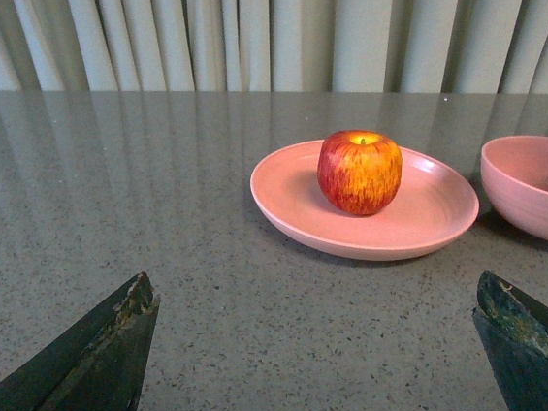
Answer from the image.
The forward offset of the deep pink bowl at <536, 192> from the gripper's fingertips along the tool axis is 15.6 centimetres.
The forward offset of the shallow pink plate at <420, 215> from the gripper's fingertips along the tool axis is 20.4 centimetres.
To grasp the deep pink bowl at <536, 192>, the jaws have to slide right.
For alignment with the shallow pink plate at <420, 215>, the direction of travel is right.
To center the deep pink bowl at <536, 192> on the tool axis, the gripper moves 17.5 centimetres right and 6.2 centimetres down.
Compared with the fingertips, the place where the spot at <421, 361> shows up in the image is lower.
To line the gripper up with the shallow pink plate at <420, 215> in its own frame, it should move 11.9 centimetres right and 11.3 centimetres down.
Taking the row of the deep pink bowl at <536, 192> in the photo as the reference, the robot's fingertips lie below it.
